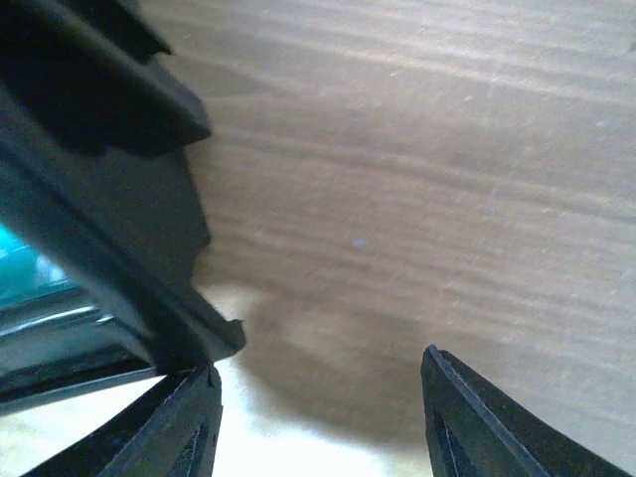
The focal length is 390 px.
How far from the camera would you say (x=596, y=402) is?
0.311ft

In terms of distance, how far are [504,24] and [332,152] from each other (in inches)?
2.10

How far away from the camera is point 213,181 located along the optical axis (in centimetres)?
10.6

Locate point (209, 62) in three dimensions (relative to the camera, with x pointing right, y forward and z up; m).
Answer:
(-0.030, 0.106, 0.049)

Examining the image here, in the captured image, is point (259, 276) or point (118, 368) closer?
point (118, 368)

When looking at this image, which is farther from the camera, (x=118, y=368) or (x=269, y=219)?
(x=269, y=219)

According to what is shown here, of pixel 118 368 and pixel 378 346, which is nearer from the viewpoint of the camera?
pixel 118 368

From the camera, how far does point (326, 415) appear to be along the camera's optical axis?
10.3 centimetres

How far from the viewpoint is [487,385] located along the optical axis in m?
0.073

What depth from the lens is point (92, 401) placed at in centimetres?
11.1

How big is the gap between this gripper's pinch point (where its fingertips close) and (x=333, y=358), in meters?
0.008

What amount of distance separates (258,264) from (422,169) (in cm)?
5.0

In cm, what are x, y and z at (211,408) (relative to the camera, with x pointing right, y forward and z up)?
(-2.6, 9.3, -4.1)

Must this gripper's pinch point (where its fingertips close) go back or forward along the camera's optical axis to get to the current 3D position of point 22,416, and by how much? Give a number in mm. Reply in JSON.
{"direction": "forward", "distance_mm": 18}

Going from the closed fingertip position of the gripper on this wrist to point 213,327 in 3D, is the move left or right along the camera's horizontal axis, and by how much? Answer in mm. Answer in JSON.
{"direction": "left", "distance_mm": 22}

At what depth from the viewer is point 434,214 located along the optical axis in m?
0.099

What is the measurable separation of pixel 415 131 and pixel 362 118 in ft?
0.047

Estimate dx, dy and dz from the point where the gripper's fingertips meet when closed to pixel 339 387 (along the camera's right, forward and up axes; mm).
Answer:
(5, 7, -6)

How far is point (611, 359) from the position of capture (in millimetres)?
94

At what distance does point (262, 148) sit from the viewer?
0.104 meters

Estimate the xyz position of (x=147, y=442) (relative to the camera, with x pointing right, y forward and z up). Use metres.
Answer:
(-0.027, 0.060, -0.032)

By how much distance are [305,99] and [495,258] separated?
0.209 ft

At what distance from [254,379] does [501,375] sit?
6.4 cm

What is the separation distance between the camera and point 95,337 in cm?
8.1
